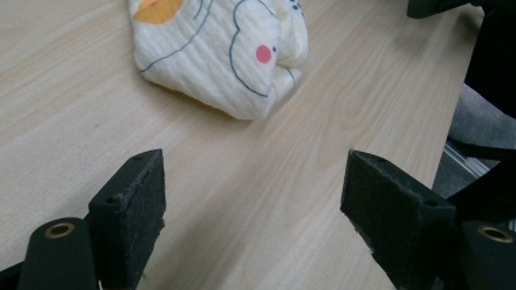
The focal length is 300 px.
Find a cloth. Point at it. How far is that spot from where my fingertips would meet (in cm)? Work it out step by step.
Where the fingertips would meet: at (254, 171), depth ≈ 11.4 cm
Cloth: at (221, 39), depth ≈ 14.0 cm
Forward = object depth - fingertip depth = 14.0 - 11.4 = 2.6 cm
Right of the fingertips ≈ -1.3 cm
Down from the fingertips ≈ -6.1 cm
Straight-line distance = sqrt(forward^2 + right^2 + down^2) = sqrt(2.6^2 + (-1.3)^2 + (-6.1)^2) = 6.8 cm
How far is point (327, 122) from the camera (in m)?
0.190
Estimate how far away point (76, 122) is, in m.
0.139
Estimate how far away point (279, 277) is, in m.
0.137
